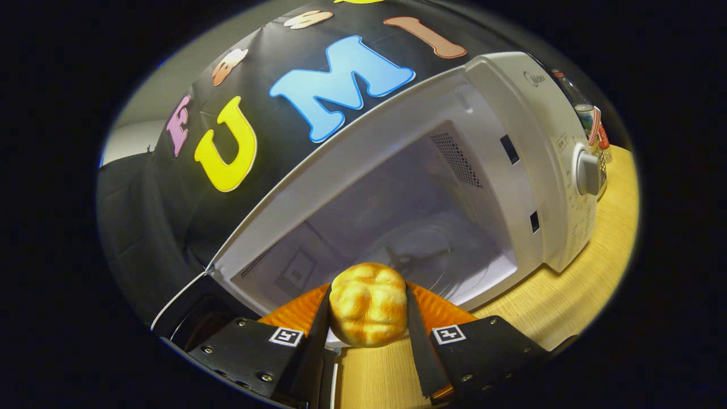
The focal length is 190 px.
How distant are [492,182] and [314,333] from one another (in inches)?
5.81

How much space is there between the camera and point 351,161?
0.104 metres

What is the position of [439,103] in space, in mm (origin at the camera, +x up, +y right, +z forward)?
(71, 40, 83)

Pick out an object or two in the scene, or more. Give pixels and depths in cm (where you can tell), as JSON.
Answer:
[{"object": "round white knob", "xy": [587, 171]}, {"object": "glass turntable", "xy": [431, 255]}, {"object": "small golden bread roll", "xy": [368, 304], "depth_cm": 10.5}, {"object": "clear bottle", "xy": [579, 102]}, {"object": "light wooden table", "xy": [573, 295]}, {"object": "white microwave", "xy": [529, 159]}]

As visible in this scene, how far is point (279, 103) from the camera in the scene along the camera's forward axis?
0.396 meters

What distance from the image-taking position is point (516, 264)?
129 mm

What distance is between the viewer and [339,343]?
181mm

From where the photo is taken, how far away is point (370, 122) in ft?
0.306

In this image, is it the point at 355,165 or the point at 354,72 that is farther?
the point at 354,72

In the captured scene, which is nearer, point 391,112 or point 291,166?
point 391,112

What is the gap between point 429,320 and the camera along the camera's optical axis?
8.1cm

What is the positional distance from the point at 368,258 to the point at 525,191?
1.013ft

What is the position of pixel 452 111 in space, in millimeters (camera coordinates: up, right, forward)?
(66, 48, 85)

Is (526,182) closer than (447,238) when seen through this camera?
Yes

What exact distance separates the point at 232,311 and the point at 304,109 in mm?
959

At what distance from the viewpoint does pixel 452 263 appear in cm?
21.0

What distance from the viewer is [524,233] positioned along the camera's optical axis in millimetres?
114

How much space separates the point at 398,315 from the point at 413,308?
0.011m
